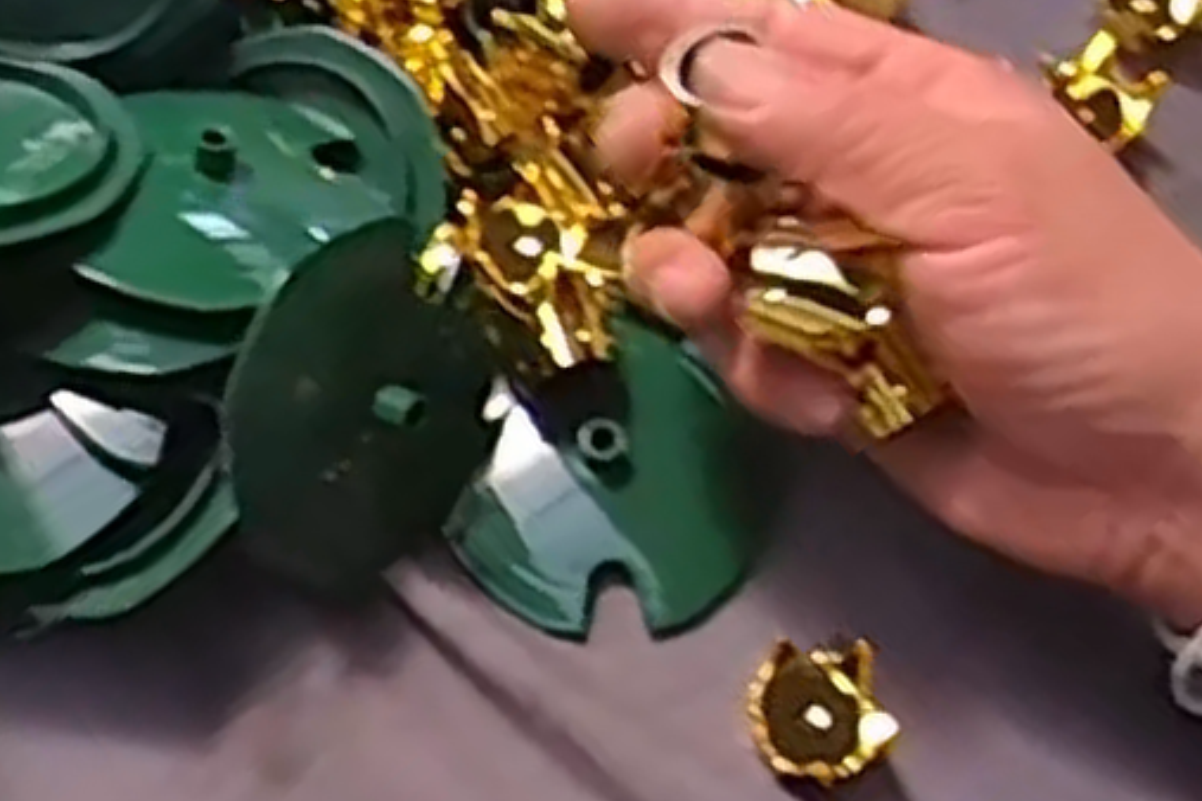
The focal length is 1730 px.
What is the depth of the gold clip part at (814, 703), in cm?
35.4
